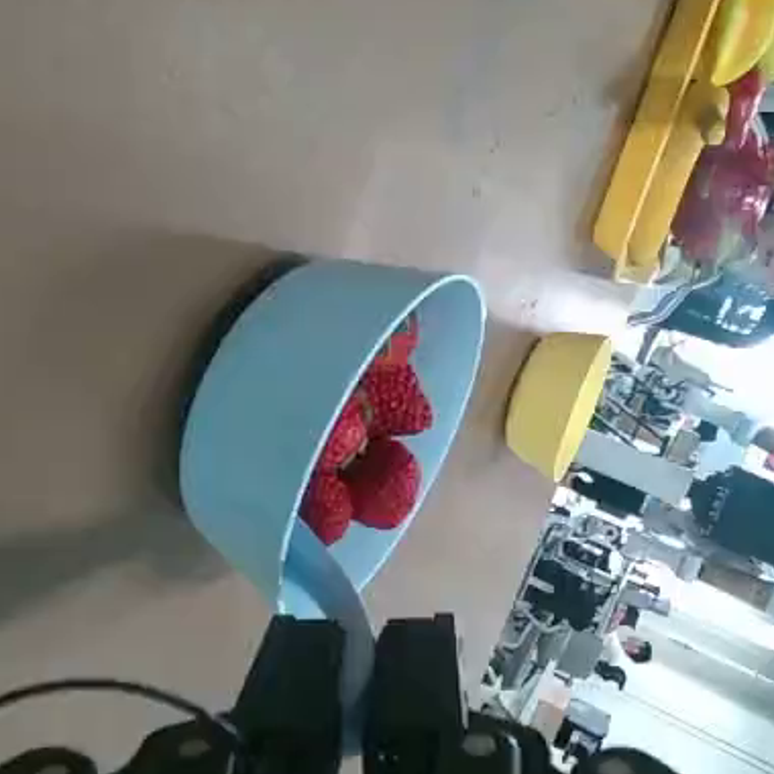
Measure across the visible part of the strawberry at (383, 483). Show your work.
Real size ≈ 2.9 cm
Edge pixels: (355, 518), (410, 453)
Size in the image = √((410 − 355)² + (518 − 453)²) = 85 px
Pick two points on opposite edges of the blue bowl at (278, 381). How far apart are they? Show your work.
Real size ≈ 9.3 cm
Edge pixels: (245, 575), (399, 267)
Size in the image = √((399 − 245)² + (575 − 267)²) = 344 px
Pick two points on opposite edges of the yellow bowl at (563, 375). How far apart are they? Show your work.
Real size ≈ 9.9 cm
Edge pixels: (530, 462), (577, 334)
Size in the image = √((577 − 530)² + (462 − 334)²) = 136 px
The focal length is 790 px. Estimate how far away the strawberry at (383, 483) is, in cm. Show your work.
Depth = focal length × real size / size in the image = 790 × 2.9 / 85 = 27.0 cm
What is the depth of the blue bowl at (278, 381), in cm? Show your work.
Depth = focal length × real size / size in the image = 790 × 9.3 / 344 = 21.4 cm
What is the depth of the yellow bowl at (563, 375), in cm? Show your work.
Depth = focal length × real size / size in the image = 790 × 9.9 / 136 = 57.5 cm
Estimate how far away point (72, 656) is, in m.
0.218
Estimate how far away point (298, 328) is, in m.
0.203
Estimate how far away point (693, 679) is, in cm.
675.0
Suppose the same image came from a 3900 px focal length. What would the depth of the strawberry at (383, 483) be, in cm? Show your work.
Depth = focal length × real size / size in the image = 3900 × 2.9 / 85 = 133.1 cm
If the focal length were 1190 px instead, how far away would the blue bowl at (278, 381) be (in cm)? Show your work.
Depth = focal length × real size / size in the image = 1190 × 9.3 / 344 = 32.2 cm
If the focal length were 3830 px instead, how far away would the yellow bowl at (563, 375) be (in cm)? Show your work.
Depth = focal length × real size / size in the image = 3830 × 9.9 / 136 = 278.8 cm
